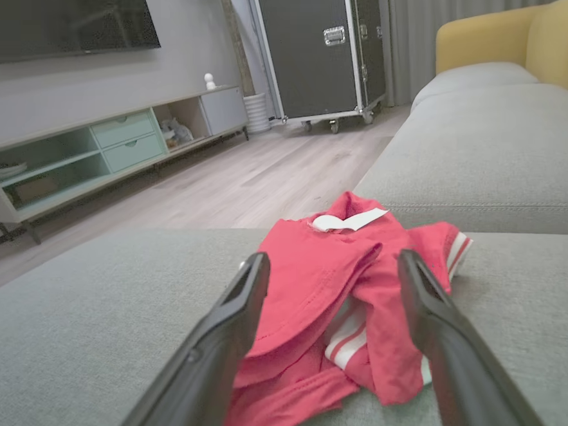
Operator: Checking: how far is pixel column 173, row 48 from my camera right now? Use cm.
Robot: Roughly 283.1 centimetres
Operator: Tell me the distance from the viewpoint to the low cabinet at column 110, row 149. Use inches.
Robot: Roughly 80.4 inches
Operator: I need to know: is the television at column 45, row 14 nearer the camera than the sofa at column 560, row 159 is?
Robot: No
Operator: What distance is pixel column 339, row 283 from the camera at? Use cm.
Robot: Roughly 19.6 centimetres
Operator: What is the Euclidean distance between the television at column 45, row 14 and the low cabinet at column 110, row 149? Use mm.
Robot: Roughly 822 millimetres
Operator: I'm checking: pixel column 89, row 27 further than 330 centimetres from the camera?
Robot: No
